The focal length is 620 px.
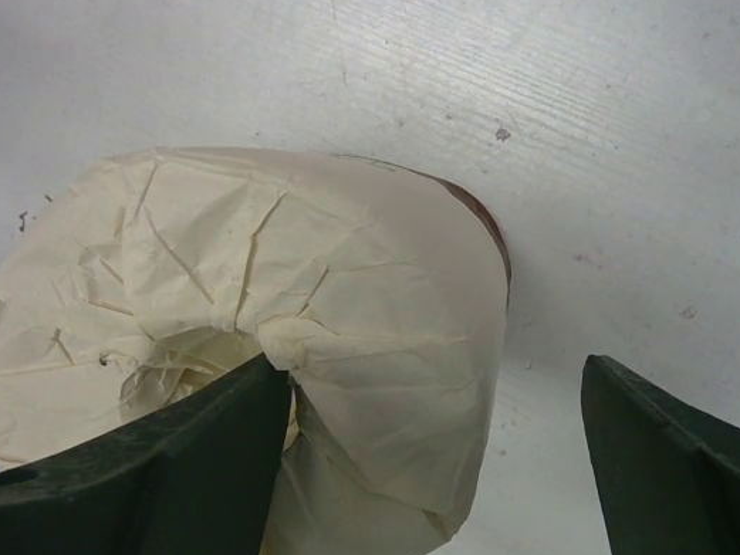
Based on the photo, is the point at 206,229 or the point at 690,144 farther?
the point at 690,144

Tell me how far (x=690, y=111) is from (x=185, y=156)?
0.17 meters

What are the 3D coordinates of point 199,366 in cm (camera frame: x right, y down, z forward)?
(-3.7, 2.0, 14.1)

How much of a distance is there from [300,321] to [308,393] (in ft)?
0.05

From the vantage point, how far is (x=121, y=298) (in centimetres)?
13.4

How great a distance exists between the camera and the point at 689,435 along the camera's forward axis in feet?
0.28

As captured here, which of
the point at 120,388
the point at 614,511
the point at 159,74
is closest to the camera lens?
the point at 614,511

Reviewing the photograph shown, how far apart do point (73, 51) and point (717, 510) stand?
0.889ft

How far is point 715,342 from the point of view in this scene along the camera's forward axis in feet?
0.69

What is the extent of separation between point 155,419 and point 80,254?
0.161ft

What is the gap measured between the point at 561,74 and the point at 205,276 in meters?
0.15

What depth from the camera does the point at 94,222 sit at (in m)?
0.13

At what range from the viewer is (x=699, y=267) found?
0.21 m

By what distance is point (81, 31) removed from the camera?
255mm

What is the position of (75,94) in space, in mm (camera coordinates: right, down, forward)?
(-115, -72, 260)

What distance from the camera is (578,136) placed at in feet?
0.70

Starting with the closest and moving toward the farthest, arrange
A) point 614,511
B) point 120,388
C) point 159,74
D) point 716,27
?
point 614,511
point 120,388
point 716,27
point 159,74

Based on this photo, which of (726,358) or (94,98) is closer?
(726,358)

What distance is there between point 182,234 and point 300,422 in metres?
0.04

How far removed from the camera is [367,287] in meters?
0.12

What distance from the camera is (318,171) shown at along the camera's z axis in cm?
13.0

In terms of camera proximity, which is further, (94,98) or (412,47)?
(94,98)

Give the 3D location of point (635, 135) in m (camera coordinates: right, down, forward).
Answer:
(0.094, -0.050, 0.208)
